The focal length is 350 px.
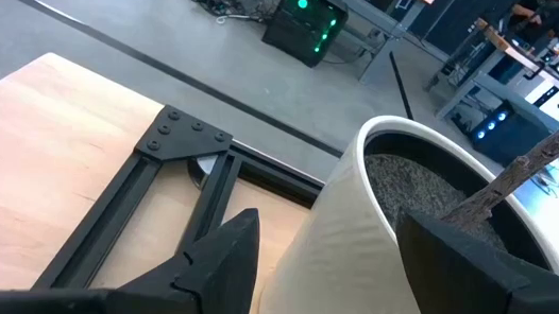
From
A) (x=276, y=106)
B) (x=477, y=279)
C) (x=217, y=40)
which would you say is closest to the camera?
(x=477, y=279)

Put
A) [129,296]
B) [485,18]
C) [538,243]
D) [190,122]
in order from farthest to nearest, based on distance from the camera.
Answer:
[485,18] > [190,122] > [538,243] > [129,296]

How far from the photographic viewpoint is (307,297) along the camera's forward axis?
0.537 feet

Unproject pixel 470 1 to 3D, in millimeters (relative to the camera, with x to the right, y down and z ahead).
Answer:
(2299, -1878, 4038)

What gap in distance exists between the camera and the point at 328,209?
151 mm

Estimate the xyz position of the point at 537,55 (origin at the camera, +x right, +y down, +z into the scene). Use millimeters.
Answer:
(2129, -840, 2729)

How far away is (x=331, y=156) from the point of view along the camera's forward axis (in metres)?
2.007

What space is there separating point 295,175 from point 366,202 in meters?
0.198

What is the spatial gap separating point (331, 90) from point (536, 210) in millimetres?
1993

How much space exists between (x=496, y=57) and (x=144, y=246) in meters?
3.409

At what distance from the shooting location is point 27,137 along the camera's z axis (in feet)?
0.768

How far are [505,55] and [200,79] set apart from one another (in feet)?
8.469

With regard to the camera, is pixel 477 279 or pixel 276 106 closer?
pixel 477 279

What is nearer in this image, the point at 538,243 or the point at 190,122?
the point at 538,243

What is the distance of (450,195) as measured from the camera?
0.665 ft

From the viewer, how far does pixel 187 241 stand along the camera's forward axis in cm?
22.7

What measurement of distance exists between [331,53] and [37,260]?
314.9 centimetres

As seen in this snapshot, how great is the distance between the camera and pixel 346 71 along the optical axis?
10.061 ft

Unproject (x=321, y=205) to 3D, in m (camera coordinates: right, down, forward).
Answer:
(0.020, 0.023, 0.161)

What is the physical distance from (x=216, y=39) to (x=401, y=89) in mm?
1921

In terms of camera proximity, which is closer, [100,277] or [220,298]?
[220,298]

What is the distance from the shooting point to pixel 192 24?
2365 millimetres

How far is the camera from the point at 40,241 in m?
0.195
